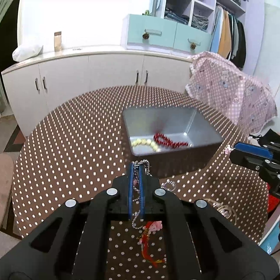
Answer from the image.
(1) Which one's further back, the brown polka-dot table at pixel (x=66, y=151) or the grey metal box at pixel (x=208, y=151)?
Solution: The brown polka-dot table, it's more distant.
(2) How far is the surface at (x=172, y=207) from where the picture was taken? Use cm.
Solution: The surface at (x=172, y=207) sits about 6.6 cm away.
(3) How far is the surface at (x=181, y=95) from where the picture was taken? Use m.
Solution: Estimated at 0.418 m.
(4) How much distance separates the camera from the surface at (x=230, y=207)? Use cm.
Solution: It's about 16.1 cm away.
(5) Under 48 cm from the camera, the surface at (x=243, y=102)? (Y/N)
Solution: N.
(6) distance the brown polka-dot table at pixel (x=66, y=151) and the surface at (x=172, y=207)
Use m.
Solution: Roughly 0.203 m.
